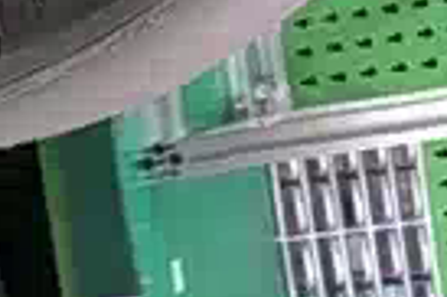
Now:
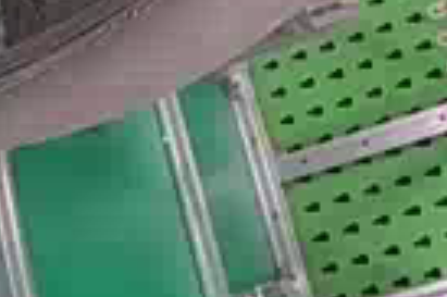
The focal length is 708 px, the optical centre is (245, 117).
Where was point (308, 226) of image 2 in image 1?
[294, 40]
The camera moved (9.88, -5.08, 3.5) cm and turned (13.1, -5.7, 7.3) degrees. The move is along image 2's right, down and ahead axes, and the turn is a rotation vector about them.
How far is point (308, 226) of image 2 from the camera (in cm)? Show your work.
Match in image 1: (294, 40)
Lens distortion: small
With the camera's turn undone = (294, 40) rotated by (-13.1, 5.7, -7.3) degrees = (366, 192)
Parallax in x = 366 − 308 = 58 px
Pixels from centre = 366 − 245 = 121 px
Depth = (focal length × move right − pixels from centre × move ahead) ÷ parallax = (708 × 9.88 − 121 × 3.5) ÷ 58 = (6995.04 − 423.5) ÷ 58 = 6571.54 ÷ 58 = 113.3 cm
